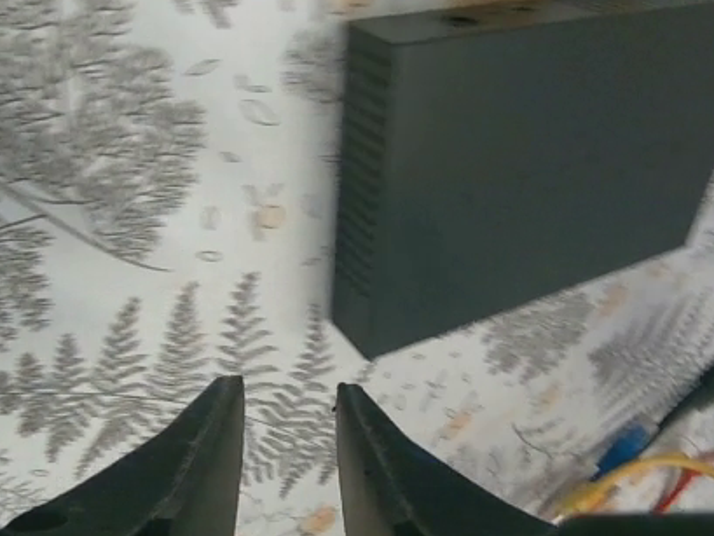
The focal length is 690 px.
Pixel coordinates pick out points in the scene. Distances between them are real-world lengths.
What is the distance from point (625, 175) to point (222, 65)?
14.6cm

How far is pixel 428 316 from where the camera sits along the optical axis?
226 mm

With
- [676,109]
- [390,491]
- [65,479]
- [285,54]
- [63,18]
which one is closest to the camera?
[390,491]

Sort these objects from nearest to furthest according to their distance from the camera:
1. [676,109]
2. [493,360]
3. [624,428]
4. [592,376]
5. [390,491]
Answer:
[390,491] < [676,109] < [493,360] < [592,376] < [624,428]

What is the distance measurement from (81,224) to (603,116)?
0.521ft

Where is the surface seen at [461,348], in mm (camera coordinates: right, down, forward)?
(43, 34, 290)

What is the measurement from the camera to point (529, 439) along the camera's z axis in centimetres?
36.5

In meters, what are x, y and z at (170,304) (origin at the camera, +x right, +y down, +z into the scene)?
(-0.055, 0.011, 0.198)

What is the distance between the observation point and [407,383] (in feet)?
0.925

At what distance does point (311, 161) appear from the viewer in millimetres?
202

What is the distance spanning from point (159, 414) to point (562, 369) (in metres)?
0.209

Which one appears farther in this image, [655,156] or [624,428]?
[624,428]

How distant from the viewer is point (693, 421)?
48.4 cm

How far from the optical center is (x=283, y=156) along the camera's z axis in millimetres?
196

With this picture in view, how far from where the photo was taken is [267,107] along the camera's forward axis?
0.185 metres

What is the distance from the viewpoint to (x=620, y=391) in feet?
1.301

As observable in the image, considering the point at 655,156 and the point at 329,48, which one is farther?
the point at 655,156

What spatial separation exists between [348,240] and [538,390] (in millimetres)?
176

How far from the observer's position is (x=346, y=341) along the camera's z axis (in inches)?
9.78

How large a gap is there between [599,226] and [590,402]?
0.163 meters

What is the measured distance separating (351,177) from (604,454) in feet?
1.014

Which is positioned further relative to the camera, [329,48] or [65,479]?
[65,479]

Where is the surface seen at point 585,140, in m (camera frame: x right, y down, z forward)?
(0.071, -0.039, 0.224)
